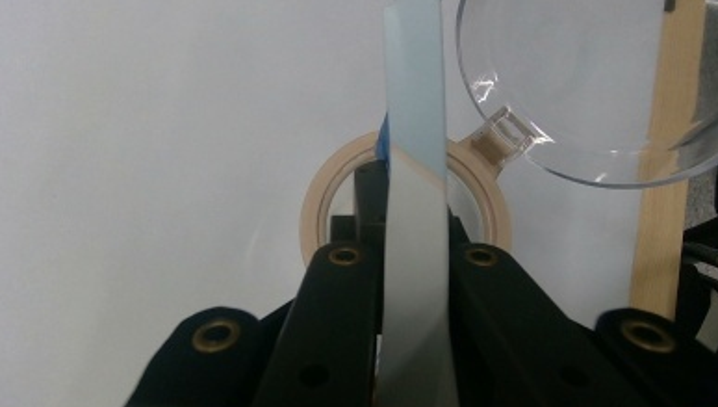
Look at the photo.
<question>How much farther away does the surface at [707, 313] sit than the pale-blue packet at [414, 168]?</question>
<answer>Depth-wise, the surface at [707, 313] exceeds the pale-blue packet at [414, 168] by 26.9 cm.</answer>
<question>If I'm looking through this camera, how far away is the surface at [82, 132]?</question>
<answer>The surface at [82, 132] is at a depth of 24.7 cm.</answer>
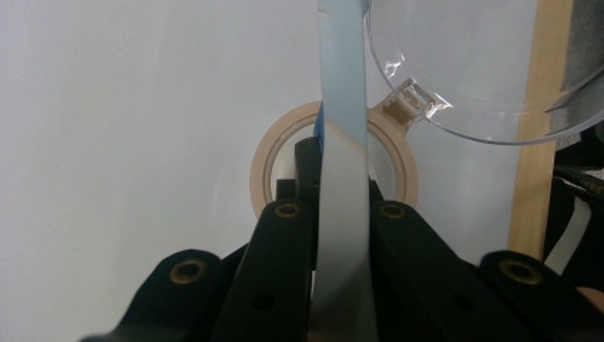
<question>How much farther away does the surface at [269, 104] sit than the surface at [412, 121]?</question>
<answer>Depth-wise, the surface at [269, 104] exceeds the surface at [412, 121] by 9.6 cm.</answer>
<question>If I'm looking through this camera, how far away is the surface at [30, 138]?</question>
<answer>The surface at [30, 138] is at a depth of 23.3 cm.</answer>
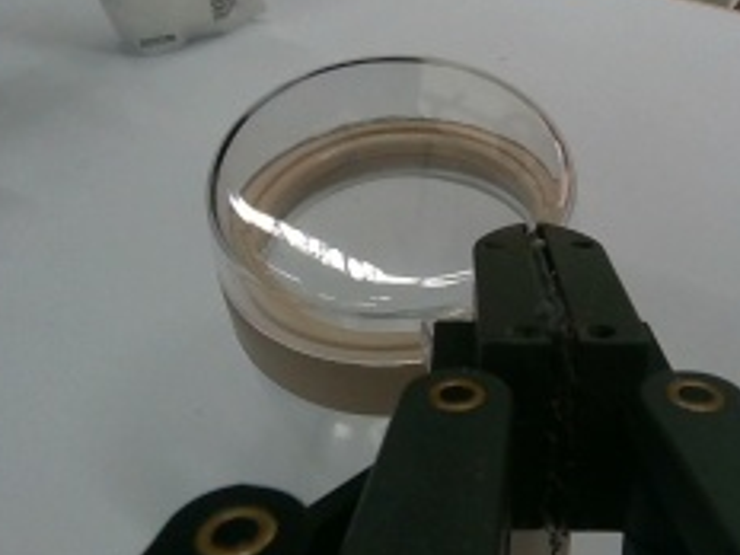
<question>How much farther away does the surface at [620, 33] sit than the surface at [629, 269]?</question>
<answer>Depth-wise, the surface at [620, 33] exceeds the surface at [629, 269] by 13.0 cm.</answer>
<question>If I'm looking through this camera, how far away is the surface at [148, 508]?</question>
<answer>The surface at [148, 508] is at a depth of 22.1 cm.</answer>
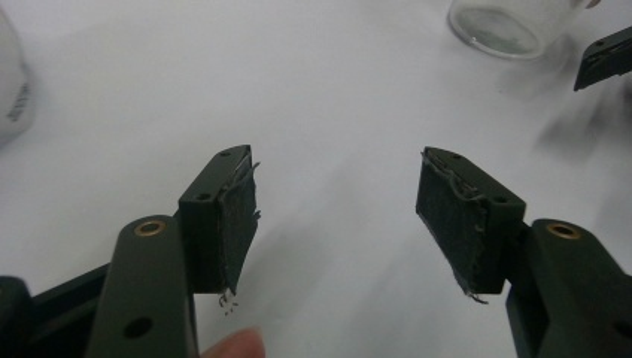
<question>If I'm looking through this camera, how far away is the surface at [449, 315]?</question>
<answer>The surface at [449, 315] is at a depth of 12.6 cm.</answer>
